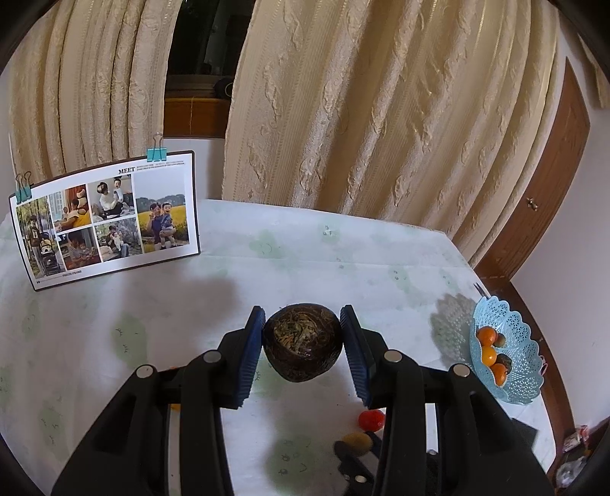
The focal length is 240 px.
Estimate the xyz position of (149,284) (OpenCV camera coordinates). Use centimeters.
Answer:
(-19.6, 4.1, 25.3)

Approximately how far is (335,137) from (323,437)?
0.664 metres

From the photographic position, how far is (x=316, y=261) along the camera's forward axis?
0.359m

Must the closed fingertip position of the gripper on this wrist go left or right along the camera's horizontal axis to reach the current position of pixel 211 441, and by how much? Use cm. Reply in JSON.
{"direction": "left", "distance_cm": 2.2}

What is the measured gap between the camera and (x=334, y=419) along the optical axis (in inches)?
7.50

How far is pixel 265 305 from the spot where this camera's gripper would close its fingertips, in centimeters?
15.9

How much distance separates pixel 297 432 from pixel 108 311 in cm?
25.1

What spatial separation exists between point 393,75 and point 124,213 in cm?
57.4

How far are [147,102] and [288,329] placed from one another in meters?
0.568

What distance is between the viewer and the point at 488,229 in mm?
804

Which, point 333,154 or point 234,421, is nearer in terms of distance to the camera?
point 234,421

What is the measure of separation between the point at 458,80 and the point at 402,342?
2.579 feet

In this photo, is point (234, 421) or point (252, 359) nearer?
point (252, 359)

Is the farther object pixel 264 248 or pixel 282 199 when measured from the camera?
pixel 282 199

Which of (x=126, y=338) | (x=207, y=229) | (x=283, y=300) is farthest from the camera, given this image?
(x=207, y=229)

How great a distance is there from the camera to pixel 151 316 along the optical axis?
22.2 centimetres

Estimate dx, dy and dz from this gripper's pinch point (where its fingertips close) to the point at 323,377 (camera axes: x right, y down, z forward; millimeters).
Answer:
(22, 101, 95)

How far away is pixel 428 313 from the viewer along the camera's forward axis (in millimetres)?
332

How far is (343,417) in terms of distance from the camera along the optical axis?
0.634ft

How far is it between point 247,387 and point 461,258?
1.978ft

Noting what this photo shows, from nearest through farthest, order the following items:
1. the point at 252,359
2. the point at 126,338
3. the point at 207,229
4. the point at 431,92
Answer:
the point at 252,359
the point at 126,338
the point at 207,229
the point at 431,92

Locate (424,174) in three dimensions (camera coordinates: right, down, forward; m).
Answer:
(0.435, -0.274, 0.724)

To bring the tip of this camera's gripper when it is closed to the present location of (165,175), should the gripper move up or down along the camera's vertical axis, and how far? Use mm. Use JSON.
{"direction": "up", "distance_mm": 128}

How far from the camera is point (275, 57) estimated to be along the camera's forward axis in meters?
0.401

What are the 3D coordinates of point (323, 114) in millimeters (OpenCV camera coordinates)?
(46, -295, 443)

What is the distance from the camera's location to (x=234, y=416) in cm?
17.3

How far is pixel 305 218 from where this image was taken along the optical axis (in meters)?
0.413
